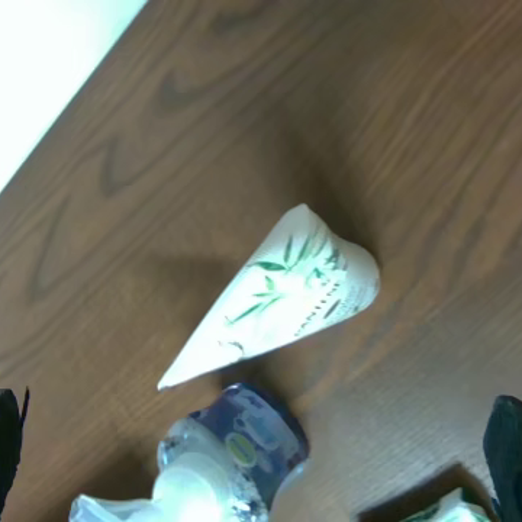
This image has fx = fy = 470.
sideways and up-down end effector shift to the bottle at (232,451) (centimetres)	1.3 to the left, 15.1 down
fingertips to the white Pantene tube at (303,284) (centimetres)	8.8
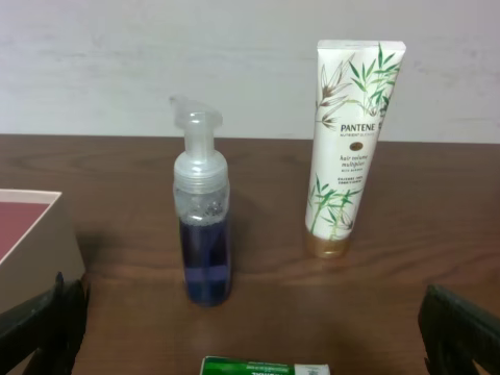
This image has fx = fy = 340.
sideways and up-down end effector shift to the white Pantene tube at (357,64) (centimetres)	8.3 to the right, 4.8 up
fingertips to the bottle at (200,165) (centimetres)	16.3
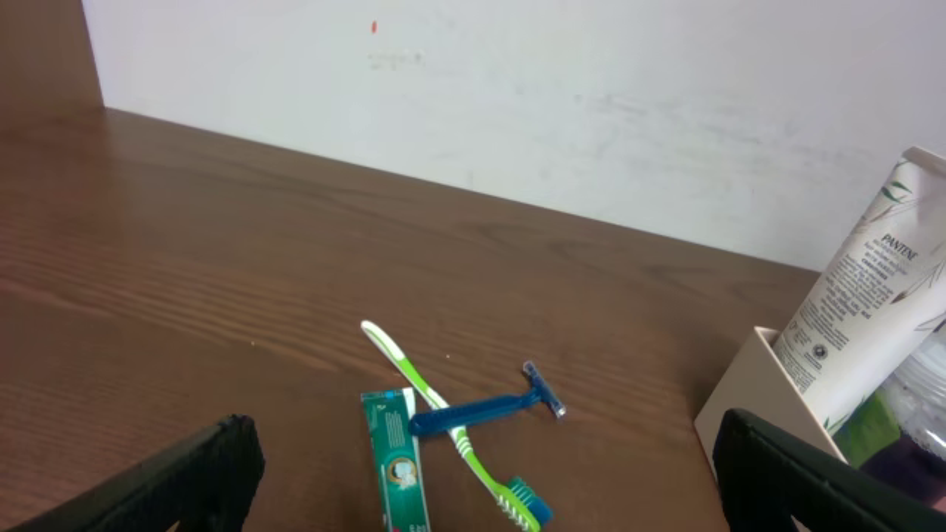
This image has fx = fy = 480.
sideways and up-down end effector shift to the green toothbrush at (513,495) (centimetres)	2.0 to the right, 15.4 down
fingertips to the green toothpaste box at (389,407) (centimetres)	20.9
